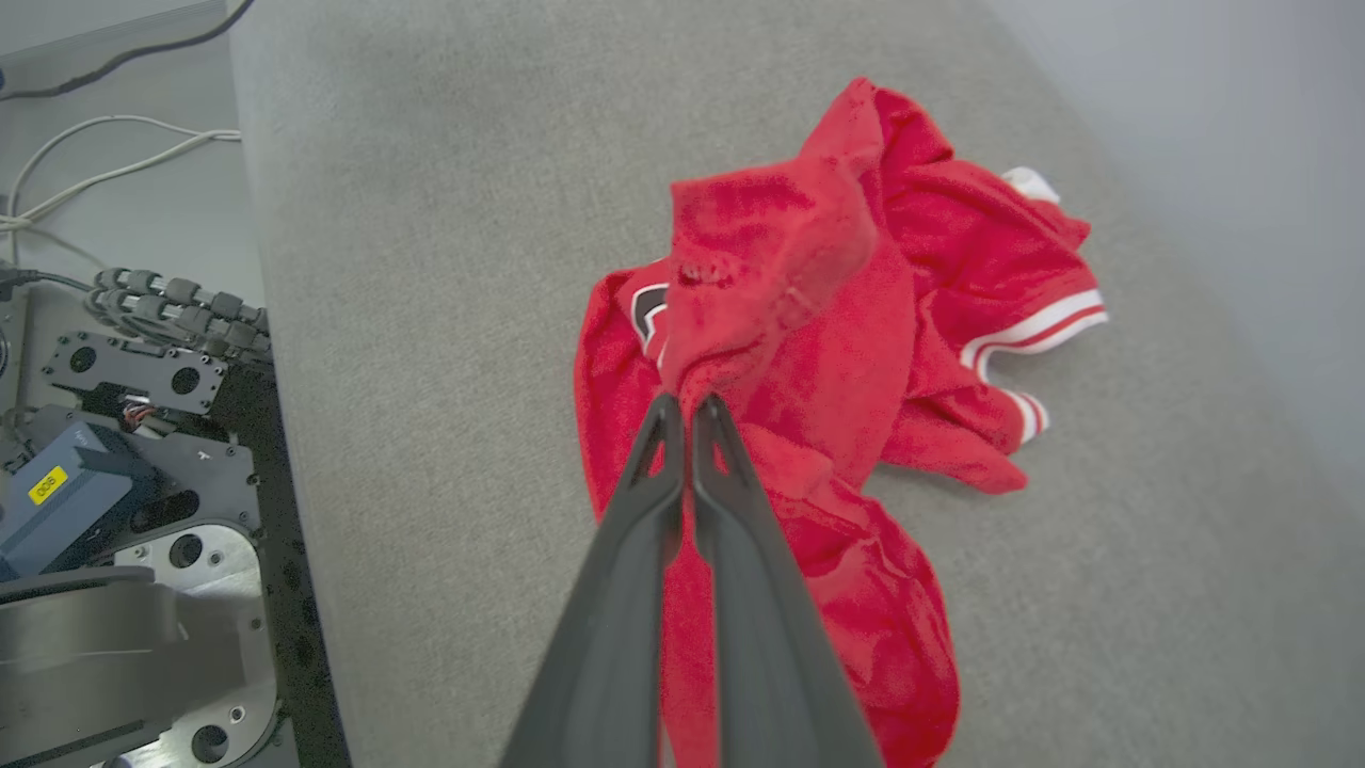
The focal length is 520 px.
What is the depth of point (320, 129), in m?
0.291
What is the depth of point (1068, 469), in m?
0.236
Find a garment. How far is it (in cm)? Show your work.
Position in the image: (968, 286)
Edges: (587, 315), (1023, 475)
Span in the image = √((1023 - 587)² + (475 - 315)²) = 464 px
Real span ≈ 20.1 cm
Distance = focal length × real span / span in the image = 520 × 20.1 / 464 = 22.5 cm
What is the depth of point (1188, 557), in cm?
22.9
